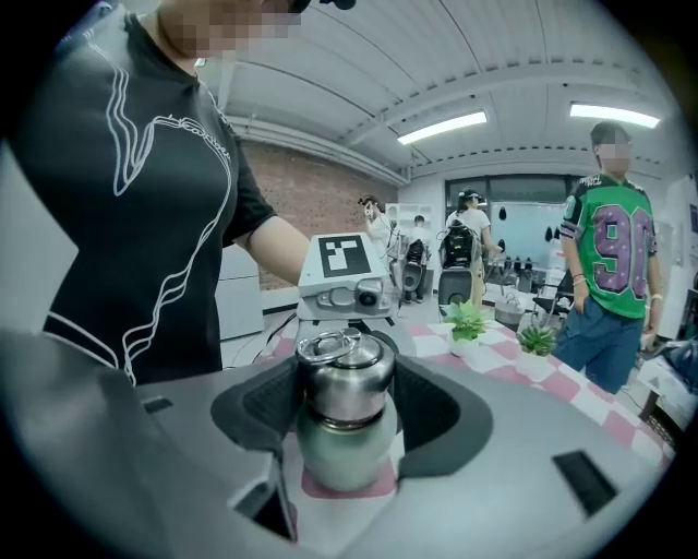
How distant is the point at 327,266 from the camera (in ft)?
0.540

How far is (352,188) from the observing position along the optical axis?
2.957 m

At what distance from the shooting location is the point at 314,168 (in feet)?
7.907

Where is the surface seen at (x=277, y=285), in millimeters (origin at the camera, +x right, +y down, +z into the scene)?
(-1063, 140, 2365)

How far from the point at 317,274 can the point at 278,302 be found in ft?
8.058

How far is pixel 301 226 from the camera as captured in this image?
2.472m

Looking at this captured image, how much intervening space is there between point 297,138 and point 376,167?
62.03 inches

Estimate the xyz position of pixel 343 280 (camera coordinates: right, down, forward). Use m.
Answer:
(-0.005, 0.004, 0.160)

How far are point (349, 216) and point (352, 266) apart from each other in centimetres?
306.1

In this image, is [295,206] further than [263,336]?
Yes

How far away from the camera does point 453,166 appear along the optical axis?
2656 mm

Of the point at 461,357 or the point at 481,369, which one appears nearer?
the point at 481,369

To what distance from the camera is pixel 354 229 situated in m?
3.152

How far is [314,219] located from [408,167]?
102.08 inches

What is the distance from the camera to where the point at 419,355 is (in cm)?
27.5

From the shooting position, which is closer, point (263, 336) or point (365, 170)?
point (263, 336)

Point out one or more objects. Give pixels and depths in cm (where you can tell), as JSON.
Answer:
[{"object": "steel lid", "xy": [346, 378], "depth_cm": 7.2}, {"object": "green jersey", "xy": [611, 261]}]

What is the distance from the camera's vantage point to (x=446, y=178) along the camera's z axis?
10.138ft
